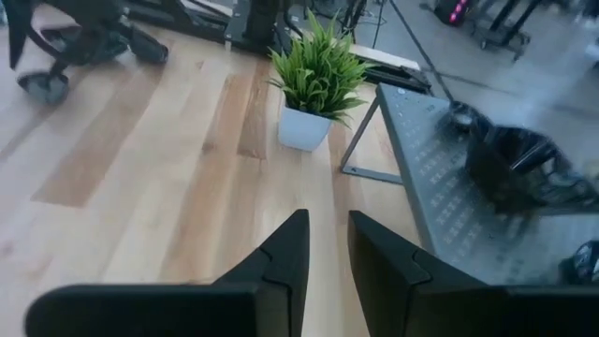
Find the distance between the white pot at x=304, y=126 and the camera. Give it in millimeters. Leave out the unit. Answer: 402
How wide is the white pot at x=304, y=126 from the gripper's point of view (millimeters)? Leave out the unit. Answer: 63
